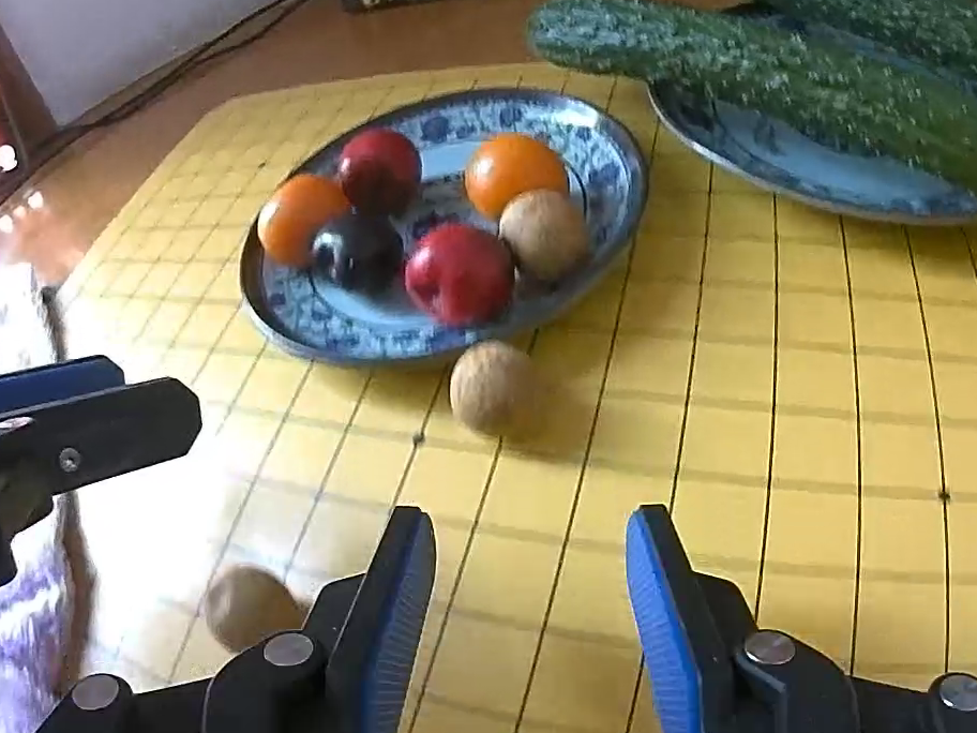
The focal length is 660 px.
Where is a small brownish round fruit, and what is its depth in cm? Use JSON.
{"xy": [546, 236], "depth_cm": 18.4}
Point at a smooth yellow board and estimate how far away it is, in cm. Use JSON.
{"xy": [910, 435], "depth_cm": 15.4}
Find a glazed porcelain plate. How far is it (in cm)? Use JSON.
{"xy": [761, 149], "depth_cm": 22.8}
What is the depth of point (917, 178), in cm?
20.5
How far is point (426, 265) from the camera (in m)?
0.182
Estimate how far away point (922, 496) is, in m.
0.143
